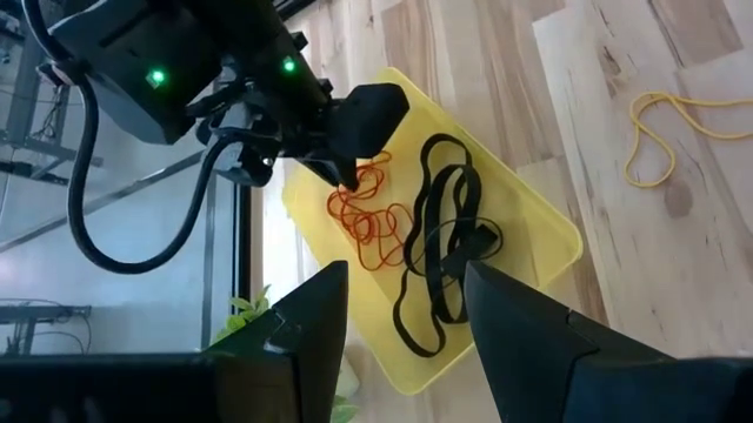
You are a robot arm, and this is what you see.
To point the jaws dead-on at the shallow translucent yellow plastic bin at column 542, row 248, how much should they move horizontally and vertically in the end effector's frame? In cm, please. Move 13.0 centimetres right and 8.4 centimetres down.
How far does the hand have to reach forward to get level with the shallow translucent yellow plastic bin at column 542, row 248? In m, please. Something like 0.202 metres.
